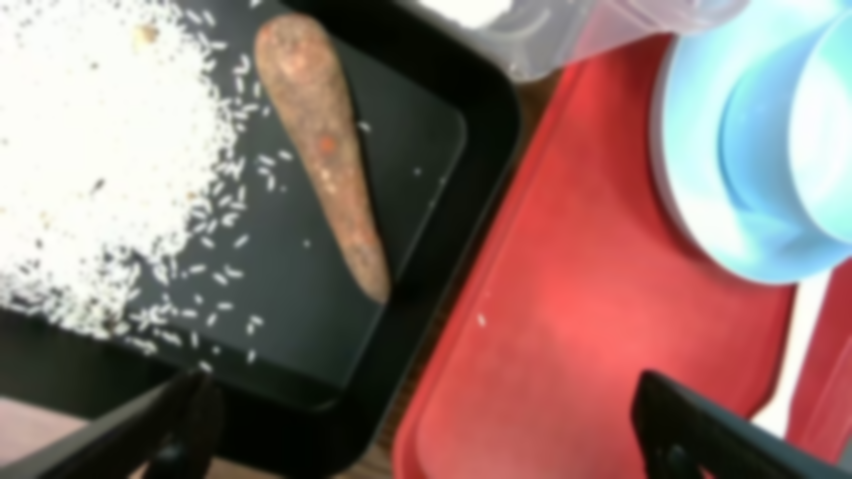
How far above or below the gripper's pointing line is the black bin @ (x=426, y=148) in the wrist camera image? 0.8in up
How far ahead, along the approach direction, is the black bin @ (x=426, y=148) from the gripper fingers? around 5.4in
